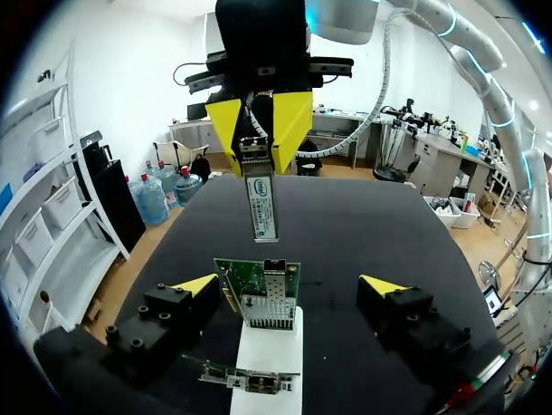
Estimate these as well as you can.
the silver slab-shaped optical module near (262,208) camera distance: 113 mm
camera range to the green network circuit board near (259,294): 156 mm
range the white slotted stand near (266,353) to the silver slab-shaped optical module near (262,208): 192 mm
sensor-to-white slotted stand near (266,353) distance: 183 mm
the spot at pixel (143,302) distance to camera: 235 mm
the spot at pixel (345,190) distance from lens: 507 mm
